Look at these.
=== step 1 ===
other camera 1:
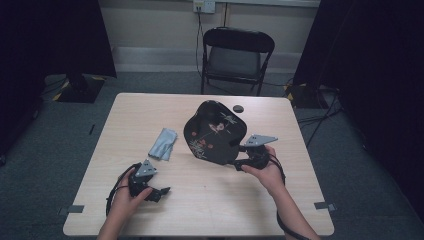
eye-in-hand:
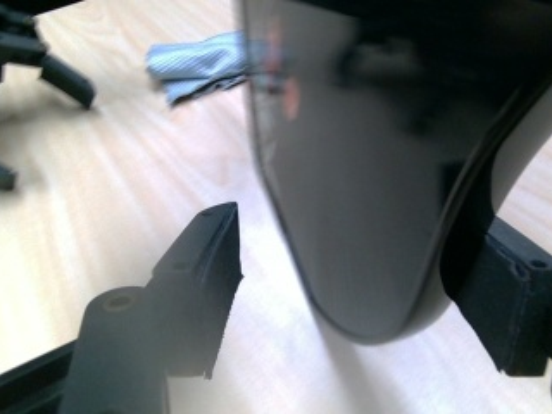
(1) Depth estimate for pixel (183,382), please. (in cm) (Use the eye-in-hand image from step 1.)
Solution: ~16.2 cm
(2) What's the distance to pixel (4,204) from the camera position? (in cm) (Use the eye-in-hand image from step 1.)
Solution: ~24.6 cm
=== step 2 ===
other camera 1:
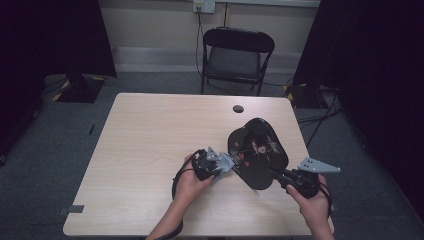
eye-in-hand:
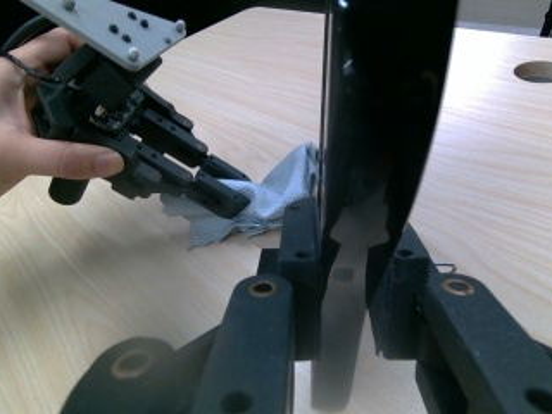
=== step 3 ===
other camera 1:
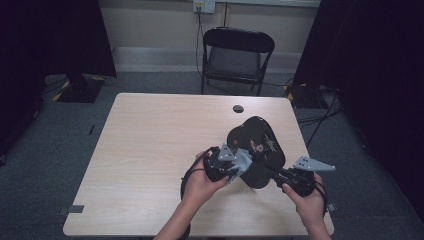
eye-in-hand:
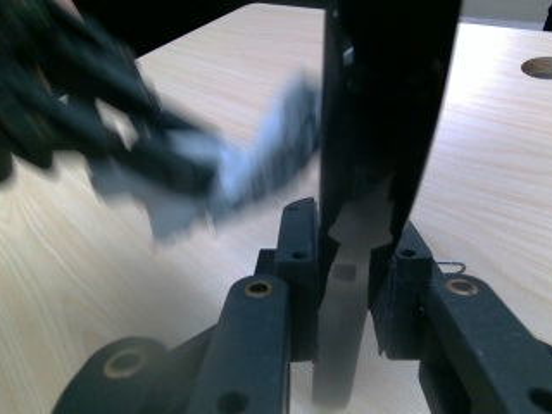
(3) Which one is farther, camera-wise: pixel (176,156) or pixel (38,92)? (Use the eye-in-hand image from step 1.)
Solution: Pixel (38,92)
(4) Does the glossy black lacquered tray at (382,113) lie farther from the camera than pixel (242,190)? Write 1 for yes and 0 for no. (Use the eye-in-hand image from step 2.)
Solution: 0
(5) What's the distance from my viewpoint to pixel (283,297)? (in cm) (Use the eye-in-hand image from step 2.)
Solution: ~6.9 cm
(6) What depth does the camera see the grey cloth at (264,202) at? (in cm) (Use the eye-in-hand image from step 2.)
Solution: ~26.6 cm
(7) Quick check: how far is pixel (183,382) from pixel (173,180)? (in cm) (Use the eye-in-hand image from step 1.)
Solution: ~12.3 cm
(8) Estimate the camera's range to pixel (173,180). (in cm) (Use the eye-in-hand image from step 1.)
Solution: ~24.0 cm
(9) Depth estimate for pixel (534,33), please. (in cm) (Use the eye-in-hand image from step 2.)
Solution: ~129.1 cm
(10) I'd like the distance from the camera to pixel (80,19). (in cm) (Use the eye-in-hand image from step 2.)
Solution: ~19.4 cm
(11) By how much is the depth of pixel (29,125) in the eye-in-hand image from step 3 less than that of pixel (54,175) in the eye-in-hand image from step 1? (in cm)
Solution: 11.4 cm
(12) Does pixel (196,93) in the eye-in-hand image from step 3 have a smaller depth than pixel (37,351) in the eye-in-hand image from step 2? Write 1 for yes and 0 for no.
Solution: 0
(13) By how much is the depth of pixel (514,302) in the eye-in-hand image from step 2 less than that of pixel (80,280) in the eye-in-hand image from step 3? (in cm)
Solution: 8.7 cm
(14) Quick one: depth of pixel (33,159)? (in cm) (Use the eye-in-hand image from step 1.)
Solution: ~27.2 cm
